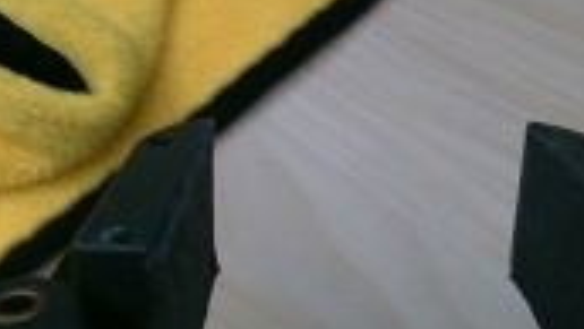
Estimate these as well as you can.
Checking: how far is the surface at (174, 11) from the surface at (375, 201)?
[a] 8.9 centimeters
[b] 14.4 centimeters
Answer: [a] 8.9 centimeters
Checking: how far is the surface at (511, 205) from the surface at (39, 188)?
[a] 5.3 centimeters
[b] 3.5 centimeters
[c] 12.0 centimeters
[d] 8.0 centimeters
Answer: [c] 12.0 centimeters
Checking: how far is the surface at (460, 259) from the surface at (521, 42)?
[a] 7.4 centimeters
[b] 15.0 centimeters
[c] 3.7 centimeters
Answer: [a] 7.4 centimeters
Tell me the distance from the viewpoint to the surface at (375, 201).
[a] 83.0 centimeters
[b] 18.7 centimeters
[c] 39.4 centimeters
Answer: [b] 18.7 centimeters
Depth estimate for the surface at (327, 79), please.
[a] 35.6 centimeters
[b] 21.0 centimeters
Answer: [b] 21.0 centimeters
